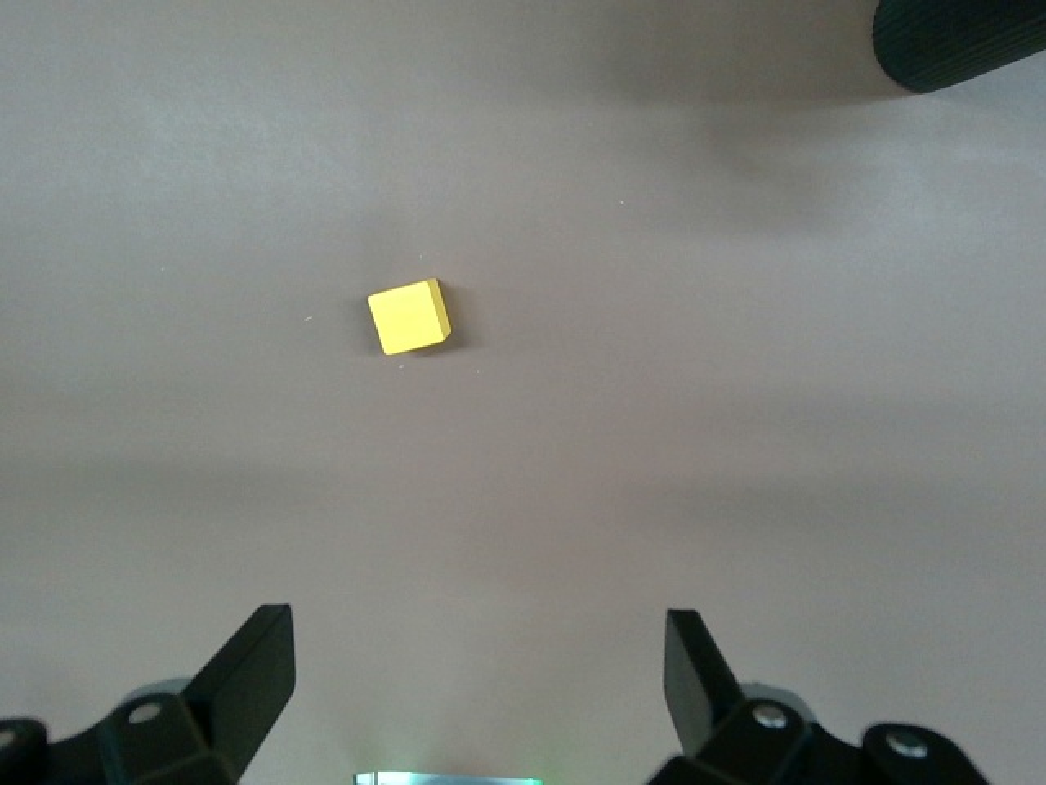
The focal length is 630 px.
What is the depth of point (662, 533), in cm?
58.2
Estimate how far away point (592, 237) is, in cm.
52.6
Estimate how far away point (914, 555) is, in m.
0.581
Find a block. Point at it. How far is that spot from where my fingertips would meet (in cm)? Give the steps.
Where the fingertips would meet: at (485, 625), depth ≈ 16.4 cm
Block: at (411, 318), depth ≈ 49.6 cm
Ahead = object depth - fingertip depth = 49.6 - 16.4 = 33.2 cm
Right of the fingertips ≈ -8.0 cm
Down from the fingertips ≈ -12.0 cm
Total distance = √(ahead² + right² + down²) = √(33.2² + (-8.0)² + (-12.0)²) = 36.2 cm
